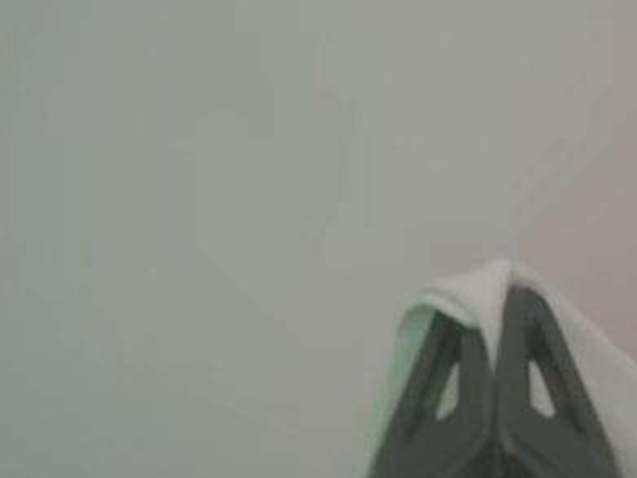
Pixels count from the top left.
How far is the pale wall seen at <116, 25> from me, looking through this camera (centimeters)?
Approximately 22.4 cm

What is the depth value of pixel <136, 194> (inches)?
Approximately 9.4 in

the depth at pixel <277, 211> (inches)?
Approximately 9.4 in

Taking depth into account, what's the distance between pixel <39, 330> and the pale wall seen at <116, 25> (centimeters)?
Approximately 8.7 cm

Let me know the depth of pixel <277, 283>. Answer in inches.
Approximately 9.6 in

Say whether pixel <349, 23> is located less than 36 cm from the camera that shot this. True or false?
True

